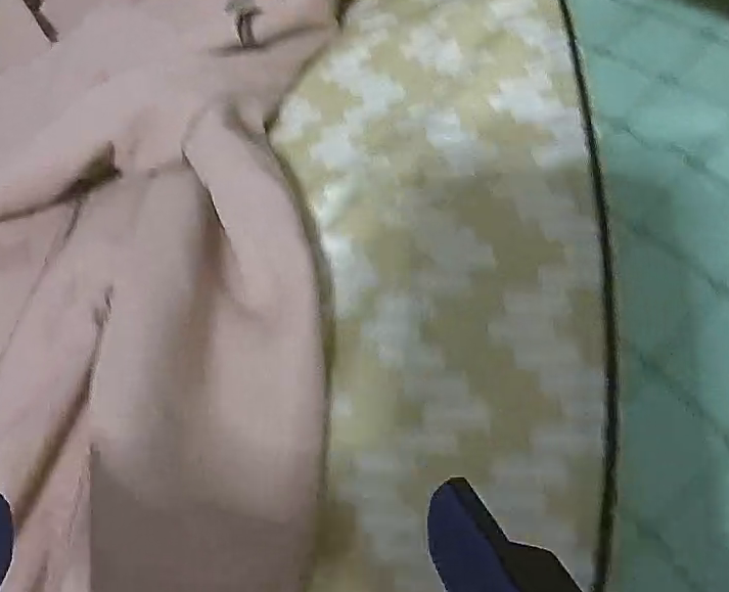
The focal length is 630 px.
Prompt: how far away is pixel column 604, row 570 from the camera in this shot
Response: 11 cm

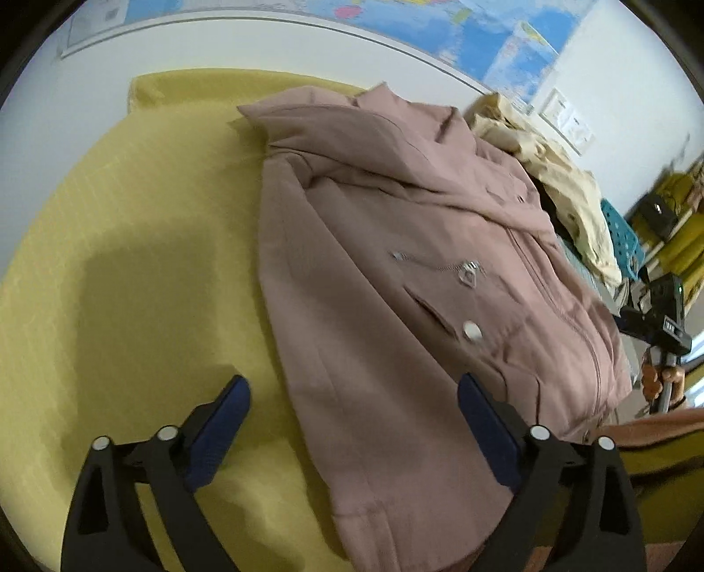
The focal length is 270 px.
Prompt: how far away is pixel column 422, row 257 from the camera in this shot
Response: 19 cm

